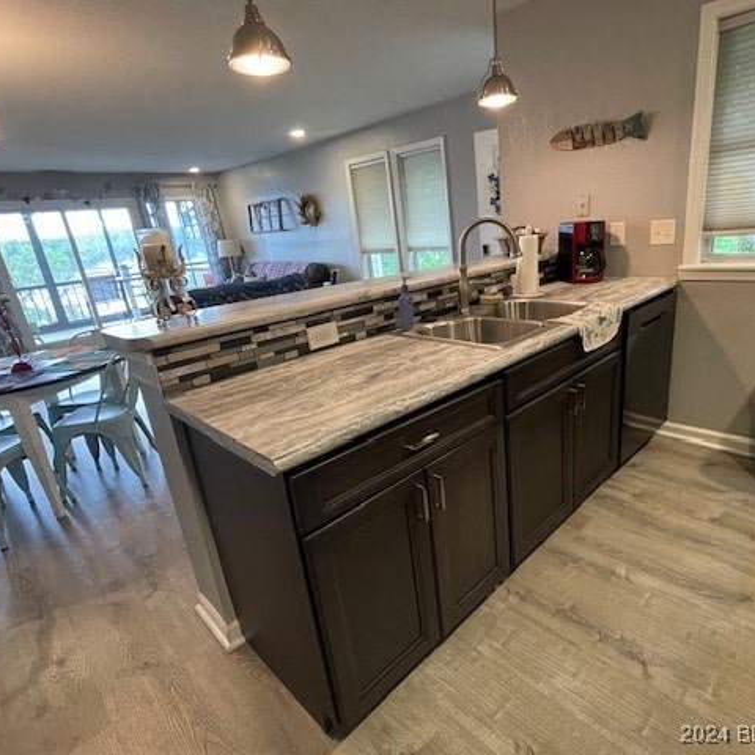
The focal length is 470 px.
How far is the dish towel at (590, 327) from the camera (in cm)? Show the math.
Opposite edges: (558, 320), (621, 311)
Actual span: about 25.9 cm
Span in the image = sqrt((621 - 558)^2 + (320 - 311)^2) = 64 px
Distance from the camera = focal length * actual span / span in the image = 470 * 25.9 / 64 = 190.2 cm
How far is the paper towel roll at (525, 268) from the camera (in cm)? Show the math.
Opposite edges: (527, 232), (527, 296)
Actual span: about 31.6 cm
Span in the image = 296 - 232 = 64 px
Distance from the camera = focal length * actual span / span in the image = 470 * 31.6 / 64 = 232.1 cm
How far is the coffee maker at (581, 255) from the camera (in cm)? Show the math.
Opposite edges: (581, 219), (581, 283)
Actual span: about 35.6 cm
Span in the image = 283 - 219 = 64 px
Distance from the camera = focal length * actual span / span in the image = 470 * 35.6 / 64 = 261.4 cm
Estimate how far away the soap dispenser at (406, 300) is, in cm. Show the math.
Opposite edges: (405, 275), (404, 331)
Actual span: about 23.2 cm
Span in the image = sqrt((405 - 404)^2 + (331 - 275)^2) = 56 px
Distance from the camera = focal length * actual span / span in the image = 470 * 23.2 / 56 = 194.7 cm
